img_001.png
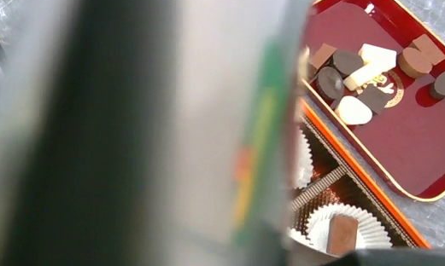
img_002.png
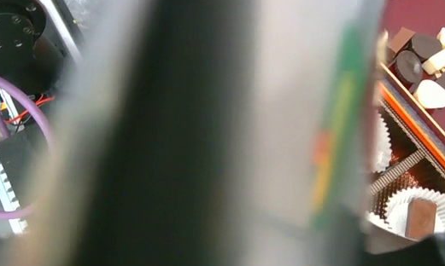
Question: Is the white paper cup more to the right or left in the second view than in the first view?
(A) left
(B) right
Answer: (B)

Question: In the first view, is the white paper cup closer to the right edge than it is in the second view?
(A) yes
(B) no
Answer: (B)

